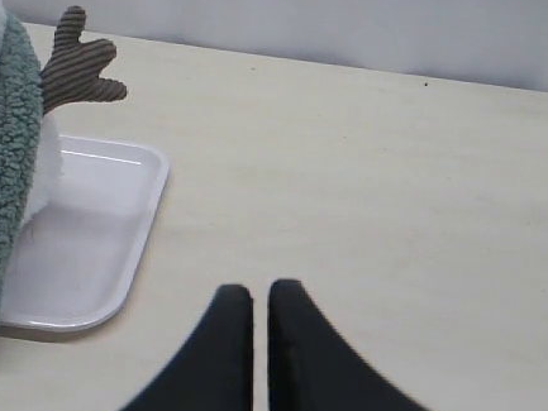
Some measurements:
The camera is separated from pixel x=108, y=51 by 35.0 centimeters.
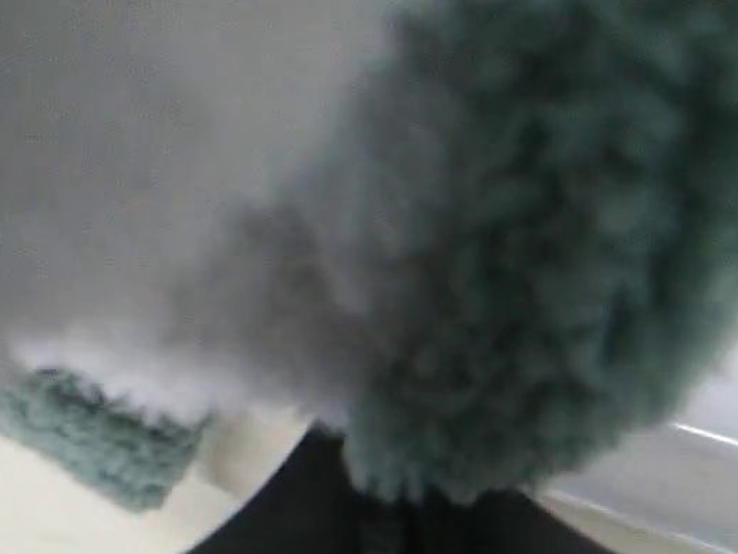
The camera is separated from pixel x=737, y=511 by 14.0 centimeters.
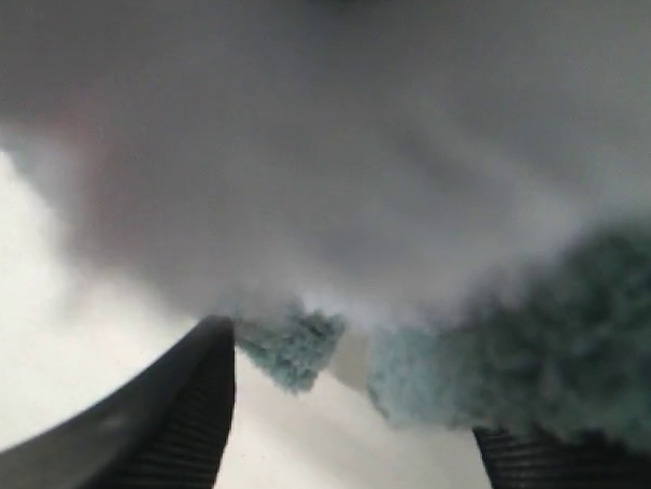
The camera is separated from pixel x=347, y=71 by 17.1 centimeters.
